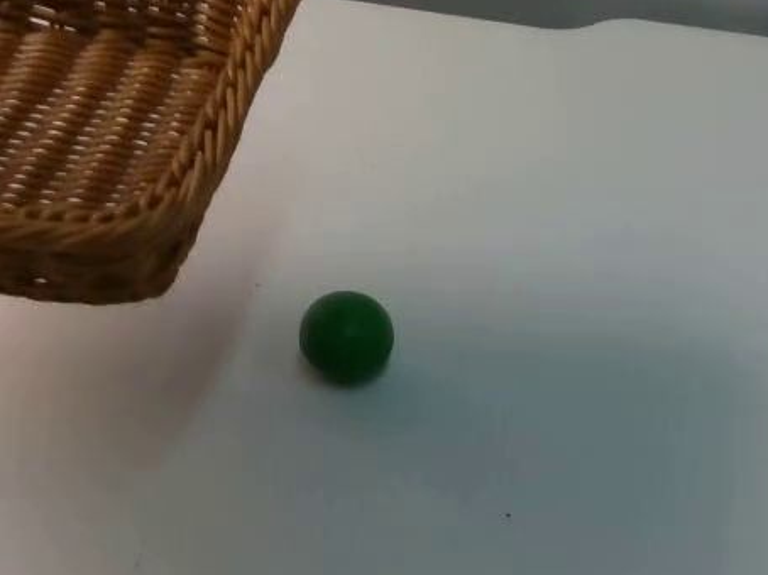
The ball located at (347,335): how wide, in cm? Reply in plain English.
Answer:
For the ball located at (347,335), the width is 4.3cm.
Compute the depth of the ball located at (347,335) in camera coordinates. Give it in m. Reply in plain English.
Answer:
The z-distance from the camera to the ball located at (347,335) is 0.479m.
